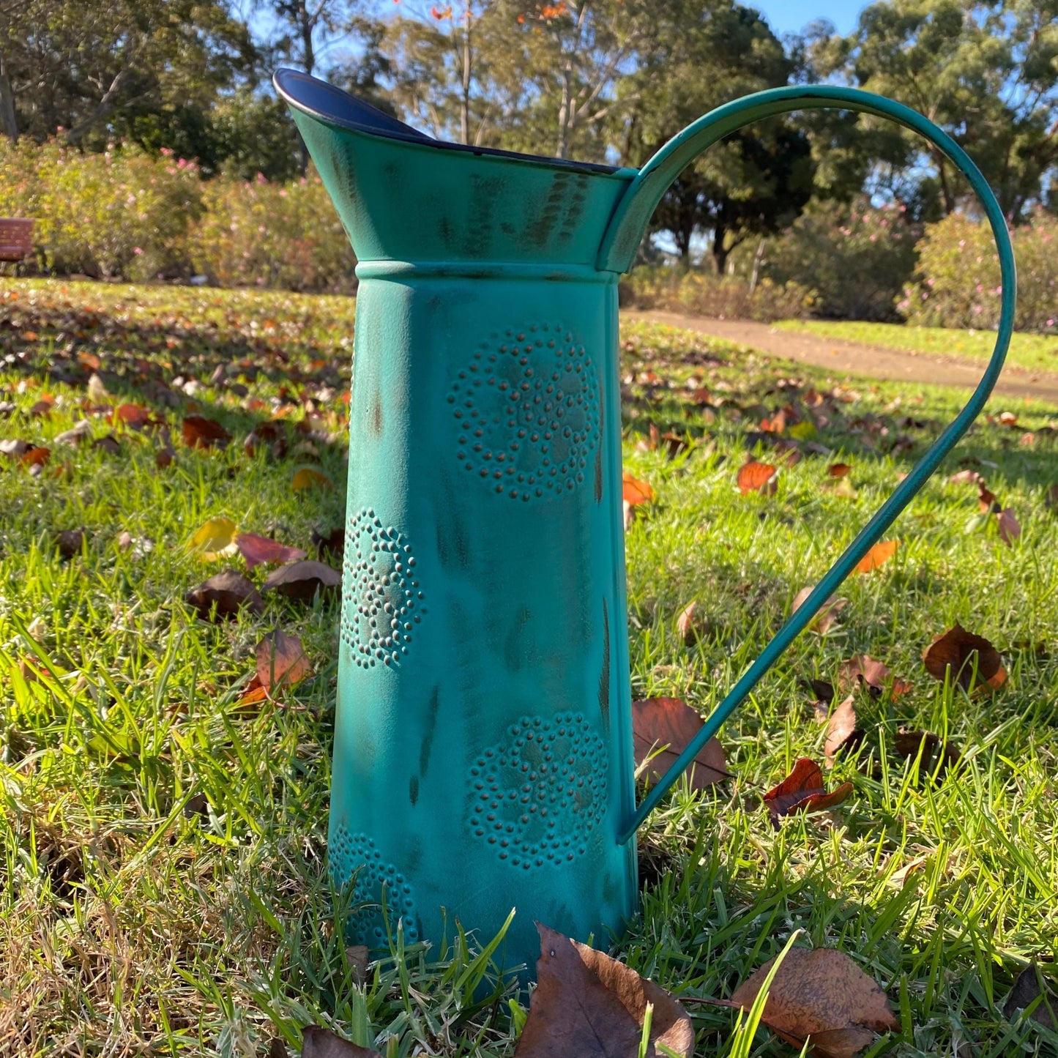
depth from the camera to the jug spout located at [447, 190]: 54.5 centimetres
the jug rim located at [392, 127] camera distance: 61.1 centimetres
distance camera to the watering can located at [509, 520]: 57.8 centimetres
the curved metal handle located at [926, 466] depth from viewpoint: 57.0 centimetres
